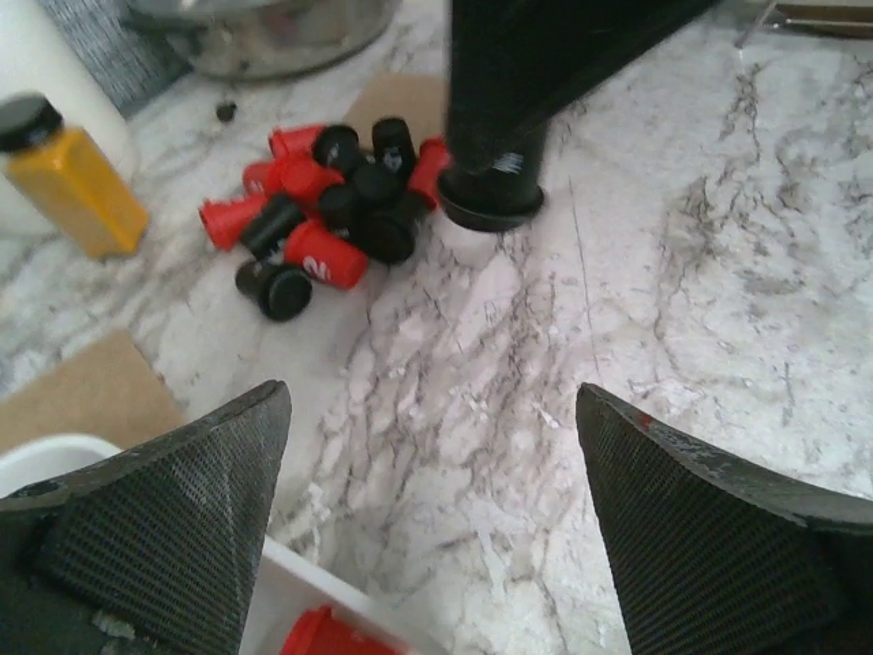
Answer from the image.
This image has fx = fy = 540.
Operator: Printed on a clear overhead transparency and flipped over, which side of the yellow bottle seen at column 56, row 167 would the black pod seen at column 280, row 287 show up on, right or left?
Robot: Left
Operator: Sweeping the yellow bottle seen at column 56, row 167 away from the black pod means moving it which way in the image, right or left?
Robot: Left
